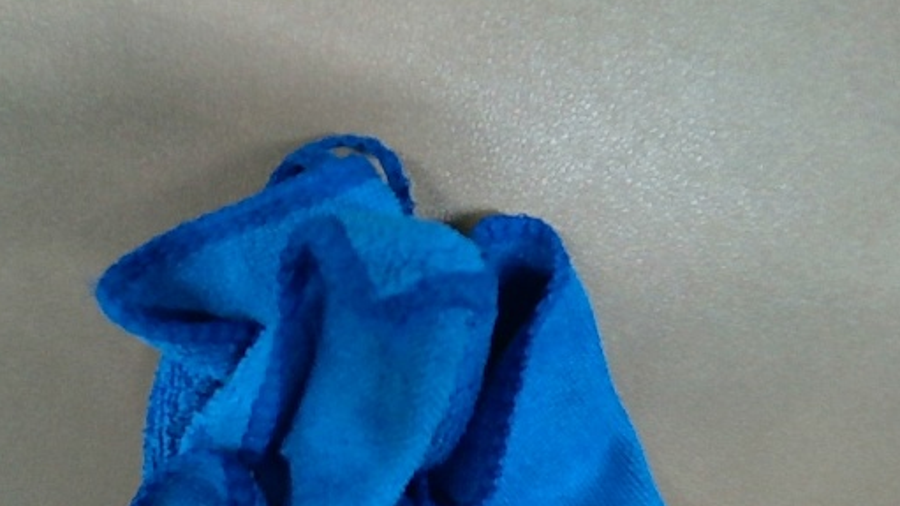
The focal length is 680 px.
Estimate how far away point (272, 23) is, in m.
0.132
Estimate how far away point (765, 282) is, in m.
0.146
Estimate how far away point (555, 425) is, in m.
0.134
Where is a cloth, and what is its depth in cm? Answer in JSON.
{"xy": [386, 429], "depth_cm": 11.1}
